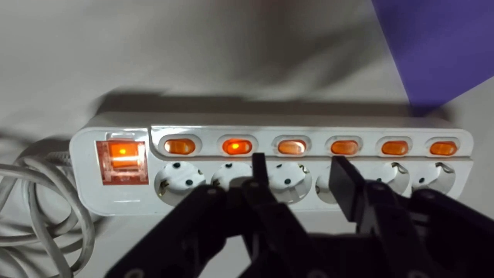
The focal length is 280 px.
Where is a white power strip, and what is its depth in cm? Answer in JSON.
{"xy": [134, 182], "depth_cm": 21.2}
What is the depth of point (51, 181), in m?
0.221
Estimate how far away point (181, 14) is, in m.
0.207
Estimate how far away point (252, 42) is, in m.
0.219
